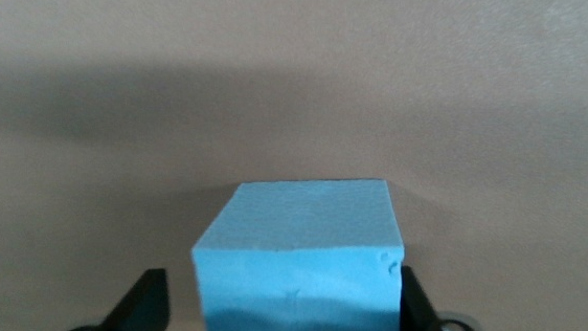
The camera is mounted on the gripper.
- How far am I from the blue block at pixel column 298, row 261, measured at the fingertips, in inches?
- 2.2 in
